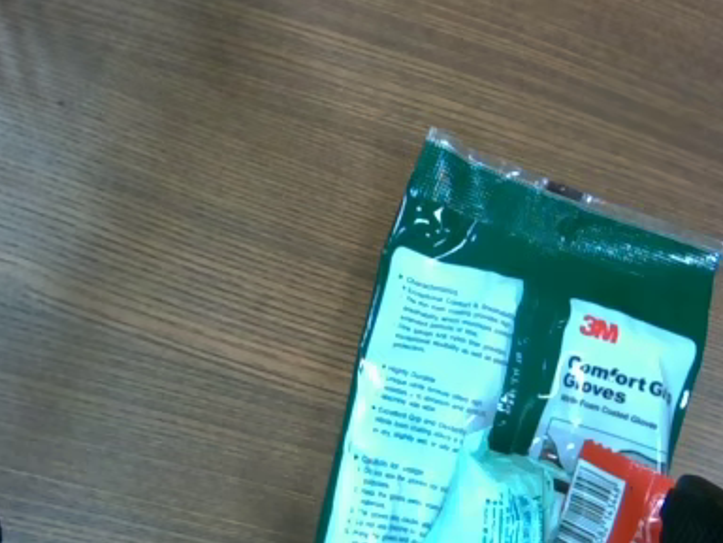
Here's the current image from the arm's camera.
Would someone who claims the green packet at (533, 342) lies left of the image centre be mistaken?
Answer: yes
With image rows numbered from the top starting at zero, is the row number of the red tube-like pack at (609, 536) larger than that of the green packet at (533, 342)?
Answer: yes
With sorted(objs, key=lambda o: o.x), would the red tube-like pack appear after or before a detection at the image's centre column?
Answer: after
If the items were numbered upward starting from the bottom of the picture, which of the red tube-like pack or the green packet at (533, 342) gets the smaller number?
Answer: the red tube-like pack
